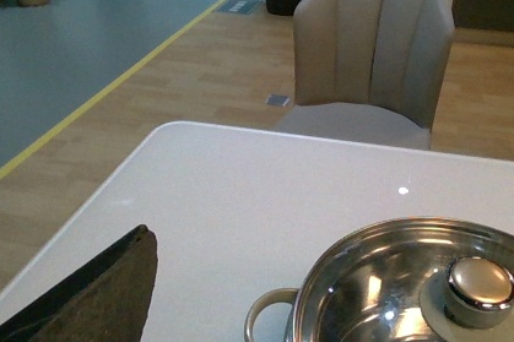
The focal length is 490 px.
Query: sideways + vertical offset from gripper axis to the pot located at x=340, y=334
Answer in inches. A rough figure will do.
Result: Right 1 in, down 10 in.
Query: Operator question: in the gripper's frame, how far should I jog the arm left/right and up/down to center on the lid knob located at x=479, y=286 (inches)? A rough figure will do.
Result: Right 4 in, down 6 in.
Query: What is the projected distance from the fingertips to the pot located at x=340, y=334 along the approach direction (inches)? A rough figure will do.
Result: Around 7 in.
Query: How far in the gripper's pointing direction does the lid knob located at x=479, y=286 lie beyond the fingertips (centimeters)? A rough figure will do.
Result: Around 14 cm.
